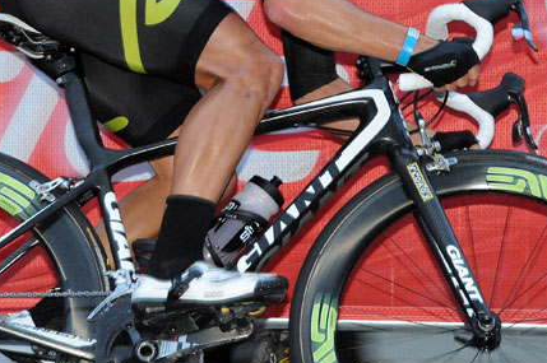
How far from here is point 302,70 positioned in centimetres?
835

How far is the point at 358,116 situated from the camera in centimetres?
787

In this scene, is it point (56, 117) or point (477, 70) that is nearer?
point (477, 70)

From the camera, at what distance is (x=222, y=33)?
7.60m

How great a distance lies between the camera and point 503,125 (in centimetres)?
962

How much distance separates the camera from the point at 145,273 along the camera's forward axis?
25.0 ft

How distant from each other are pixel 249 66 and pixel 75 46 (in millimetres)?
538

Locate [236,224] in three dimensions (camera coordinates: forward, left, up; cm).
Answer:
(792, 10, -12)

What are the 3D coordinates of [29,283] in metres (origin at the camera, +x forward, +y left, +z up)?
(8.03, 0.69, -0.29)

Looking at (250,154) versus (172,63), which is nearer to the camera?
(172,63)

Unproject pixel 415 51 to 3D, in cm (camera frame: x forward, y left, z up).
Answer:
(744, -37, 34)

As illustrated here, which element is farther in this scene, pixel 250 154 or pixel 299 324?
pixel 250 154

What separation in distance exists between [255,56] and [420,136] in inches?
25.4

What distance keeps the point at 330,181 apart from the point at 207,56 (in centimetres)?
53

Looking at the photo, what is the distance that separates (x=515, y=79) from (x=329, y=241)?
0.67 m

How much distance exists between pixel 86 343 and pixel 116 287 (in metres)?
0.17

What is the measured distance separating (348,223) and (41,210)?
0.84m

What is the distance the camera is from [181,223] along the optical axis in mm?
7513

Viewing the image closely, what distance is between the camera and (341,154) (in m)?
7.84

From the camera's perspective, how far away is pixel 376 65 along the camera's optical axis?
791cm

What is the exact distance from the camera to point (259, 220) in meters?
7.94
